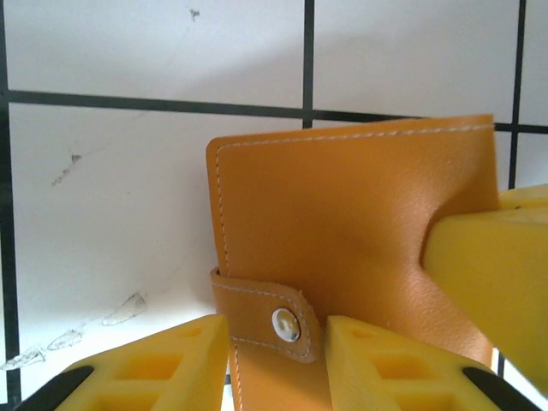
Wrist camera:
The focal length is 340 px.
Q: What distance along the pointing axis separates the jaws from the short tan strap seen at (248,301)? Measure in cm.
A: roughly 0.9 centimeters
